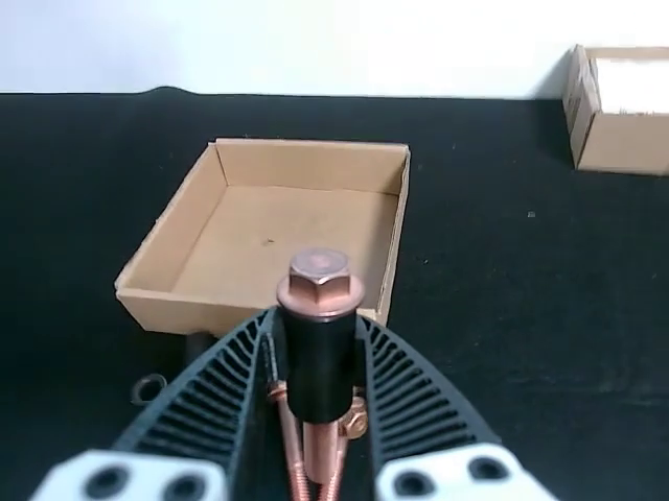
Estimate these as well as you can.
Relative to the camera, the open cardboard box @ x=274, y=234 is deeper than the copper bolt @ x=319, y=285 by 23.4 cm.
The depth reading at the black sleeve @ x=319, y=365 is 12.2 cm.
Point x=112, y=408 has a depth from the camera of 27.4 cm.
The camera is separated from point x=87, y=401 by 27.9 cm.
